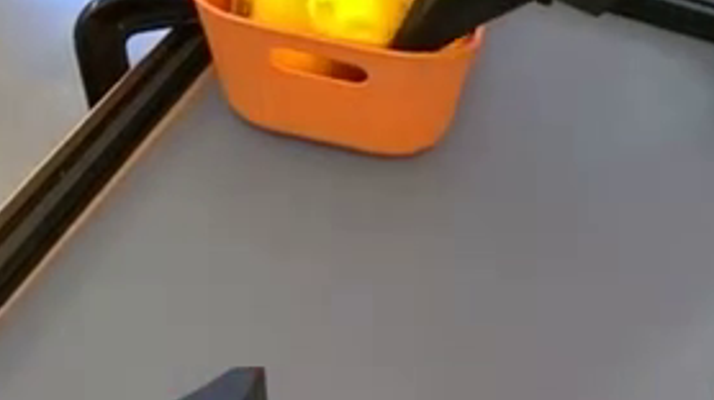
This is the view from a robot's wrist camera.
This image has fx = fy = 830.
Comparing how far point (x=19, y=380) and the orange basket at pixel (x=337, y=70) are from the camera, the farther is the orange basket at pixel (x=337, y=70).
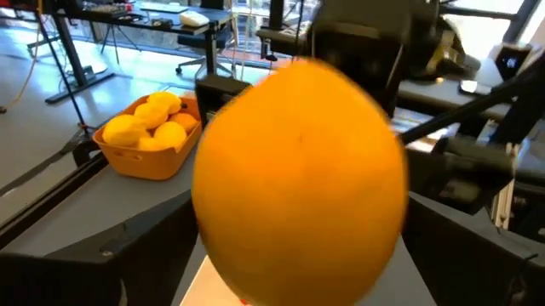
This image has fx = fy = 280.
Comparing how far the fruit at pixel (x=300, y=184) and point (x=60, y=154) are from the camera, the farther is point (x=60, y=154).
